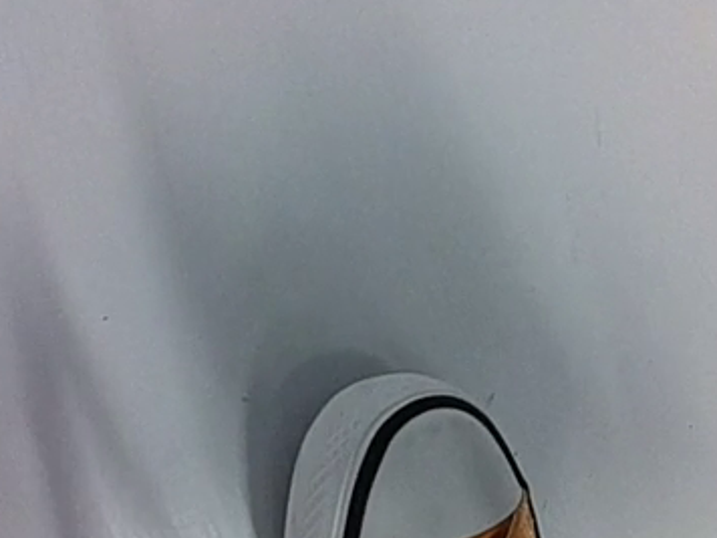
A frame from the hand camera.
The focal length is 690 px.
[request] If I'm looking through this camera, how far away is point (274,55)? No need to be exact. Tell me briefly.
[reply] About 0.23 m from the camera.
[request] Find the depth of point (131,208). No need to be exact. Tell me briefly.
[reply] Somewhere near 0.20 m.
[request] Depth to point (552,252), please. No need to be exact. Tell me briefly.
[reply] The camera is 0.28 m from point (552,252).
[request] how far away is point (190,347) from the camera in this shot
No need to be exact. Tell me briefly.
[reply] Its depth is about 0.20 m.
[request] How far into the scene is point (93,111), counting from the camera? No need to be exact. Tell me briefly.
[reply] Maybe 0.20 m.
[request] Looking at this photo, what's the depth of point (313,305)? No need to be exact. Tell me briefly.
[reply] Depth: 0.22 m.
[request] Measure point (313,305) to point (131,208), straight line. No need to be exact. Tell me briefly.
[reply] I'd say 0.07 m.
